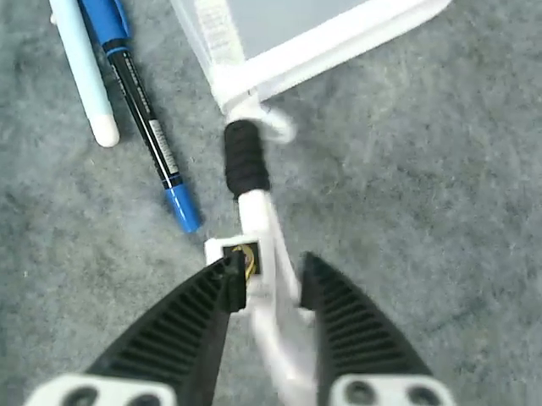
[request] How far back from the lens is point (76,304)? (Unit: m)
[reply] 0.210 m
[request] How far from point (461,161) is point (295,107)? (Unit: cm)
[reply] 9.5 cm
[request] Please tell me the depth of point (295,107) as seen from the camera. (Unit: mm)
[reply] 198 mm
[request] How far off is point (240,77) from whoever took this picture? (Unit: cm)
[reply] 18.9 cm
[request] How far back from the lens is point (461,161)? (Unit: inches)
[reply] 8.2 in
